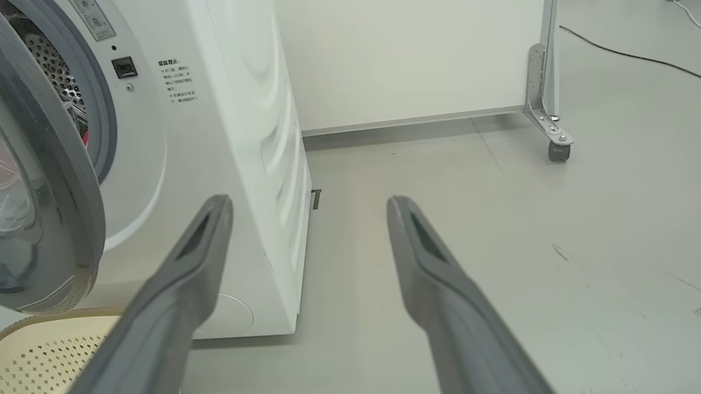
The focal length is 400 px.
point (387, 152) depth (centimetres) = 106
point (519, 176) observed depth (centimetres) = 91
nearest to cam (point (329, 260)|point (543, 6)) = point (329, 260)
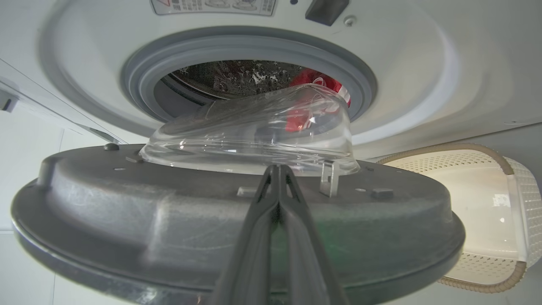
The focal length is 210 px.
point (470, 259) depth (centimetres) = 38
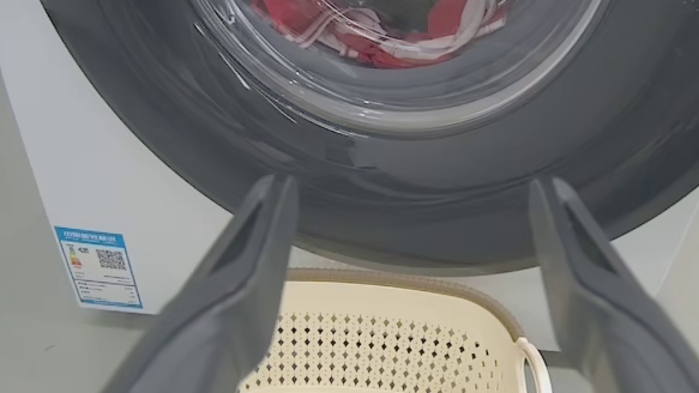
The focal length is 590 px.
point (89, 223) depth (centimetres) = 57
